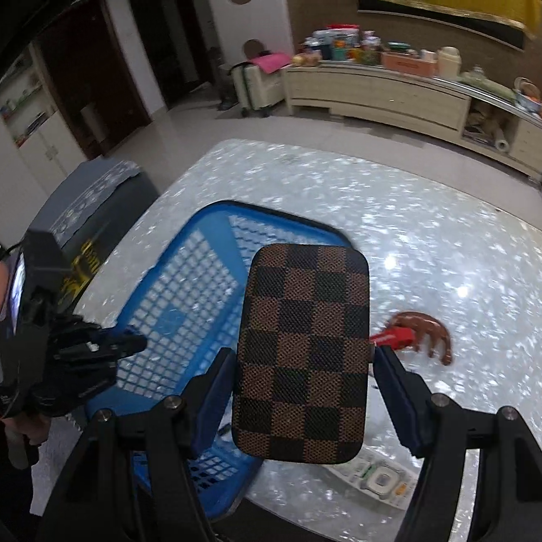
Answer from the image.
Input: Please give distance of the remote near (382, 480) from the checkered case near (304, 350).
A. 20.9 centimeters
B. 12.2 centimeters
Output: A
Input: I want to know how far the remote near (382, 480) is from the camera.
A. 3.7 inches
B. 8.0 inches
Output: B
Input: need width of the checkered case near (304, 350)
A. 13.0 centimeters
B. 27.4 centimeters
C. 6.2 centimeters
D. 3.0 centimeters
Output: C
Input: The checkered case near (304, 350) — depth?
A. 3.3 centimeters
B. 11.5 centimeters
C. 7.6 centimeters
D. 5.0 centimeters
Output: B
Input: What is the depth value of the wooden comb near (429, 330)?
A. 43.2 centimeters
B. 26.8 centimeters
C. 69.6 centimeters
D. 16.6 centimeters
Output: B
